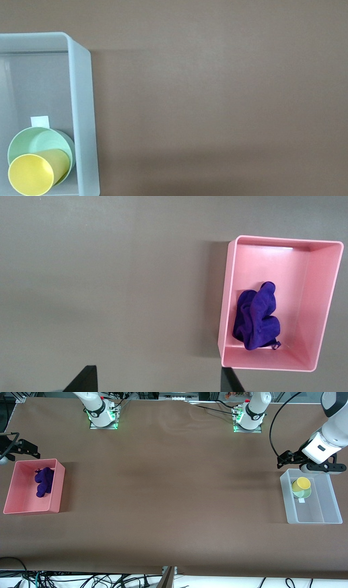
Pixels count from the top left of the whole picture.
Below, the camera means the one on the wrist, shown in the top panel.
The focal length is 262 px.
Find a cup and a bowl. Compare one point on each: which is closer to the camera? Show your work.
Cup: at (31, 174), depth ≈ 45.2 cm
Bowl: at (30, 145), depth ≈ 52.5 cm
Compare the depths: 45.2 < 52.5
Answer: cup
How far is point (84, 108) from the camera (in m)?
0.467
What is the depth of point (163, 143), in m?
0.534
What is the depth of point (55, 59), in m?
0.511
